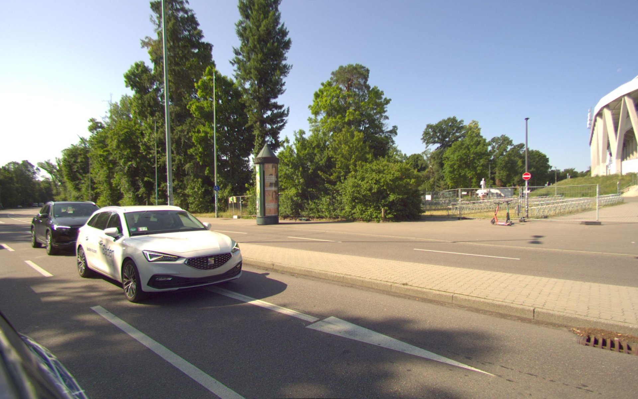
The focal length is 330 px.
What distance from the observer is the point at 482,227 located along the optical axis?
16.9 m

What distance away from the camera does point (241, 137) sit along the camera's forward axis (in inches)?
1472

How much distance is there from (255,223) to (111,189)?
2199 inches

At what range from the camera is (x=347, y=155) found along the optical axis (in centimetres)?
2462

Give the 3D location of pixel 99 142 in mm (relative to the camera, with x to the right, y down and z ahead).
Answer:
(-38617, -9836, 59738)

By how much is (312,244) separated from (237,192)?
28.6 m

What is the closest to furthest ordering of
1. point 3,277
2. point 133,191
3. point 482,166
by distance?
point 3,277
point 133,191
point 482,166

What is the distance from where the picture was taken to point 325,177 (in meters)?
24.2

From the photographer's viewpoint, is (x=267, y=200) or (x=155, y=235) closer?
(x=155, y=235)

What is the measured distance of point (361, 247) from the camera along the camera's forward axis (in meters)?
11.5

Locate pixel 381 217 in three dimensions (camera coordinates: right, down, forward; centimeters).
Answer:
(435, 120, 2133)

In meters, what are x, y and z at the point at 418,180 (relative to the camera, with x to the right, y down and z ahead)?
(6.94, -1.16, 21.92)

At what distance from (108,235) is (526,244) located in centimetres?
1262

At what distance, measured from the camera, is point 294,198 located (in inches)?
1038

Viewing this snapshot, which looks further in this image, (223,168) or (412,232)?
(223,168)

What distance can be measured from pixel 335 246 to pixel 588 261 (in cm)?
698

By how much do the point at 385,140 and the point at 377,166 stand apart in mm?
25615

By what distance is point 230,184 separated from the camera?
126 feet

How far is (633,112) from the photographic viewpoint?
67.7 meters

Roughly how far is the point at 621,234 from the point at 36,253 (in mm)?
21366

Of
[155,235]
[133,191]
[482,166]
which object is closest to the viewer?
[155,235]

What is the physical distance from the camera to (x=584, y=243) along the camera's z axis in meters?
11.8

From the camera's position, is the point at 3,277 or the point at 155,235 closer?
the point at 155,235
